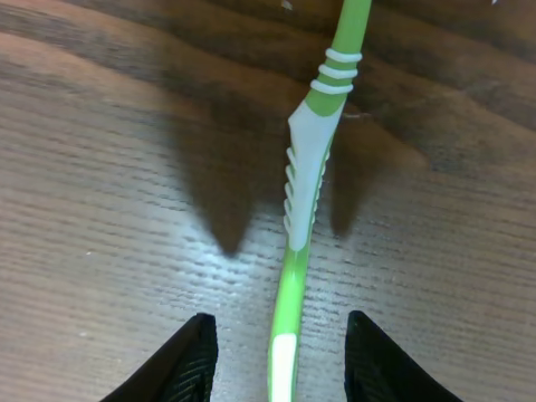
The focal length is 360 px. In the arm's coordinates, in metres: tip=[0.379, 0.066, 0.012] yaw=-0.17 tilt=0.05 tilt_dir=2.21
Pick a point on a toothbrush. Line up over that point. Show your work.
Toothbrush: at (314, 121)
Spot straight below the gripper: (270, 277)
Error right in the picture ≈ 0.010 m
Error up in the picture ≈ 0.052 m
Picture right, in the arm's axes = (cos(yaw), sin(yaw)) = (cos(-0.17), sin(-0.17)) = (0.986, -0.169)
Picture up, in the arm's axes = (-sin(yaw), cos(yaw)) = (0.169, 0.986)
Move = error right × picture right + error up × picture up = 0.010 × (0.986, -0.169) + 0.052 × (0.169, 0.986) = (0.019, 0.050) m
New position = tip + move = (0.379, 0.066) + (0.019, 0.050) = (0.398, 0.116) m
Length of the move = √(0.019² + 0.050²) = 0.053 m
Lined up before moving (within 0.02 m)? 0.053 ≥ 0.02, so no
